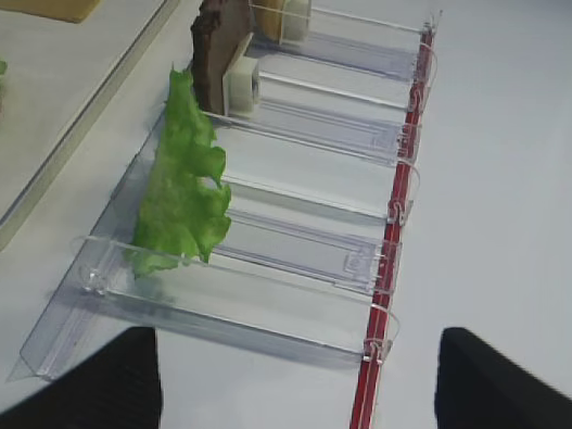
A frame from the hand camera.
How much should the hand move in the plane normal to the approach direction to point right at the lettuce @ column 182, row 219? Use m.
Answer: 0.062 m left, 0.024 m down
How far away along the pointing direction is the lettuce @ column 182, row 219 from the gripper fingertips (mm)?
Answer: Roughly 163 mm
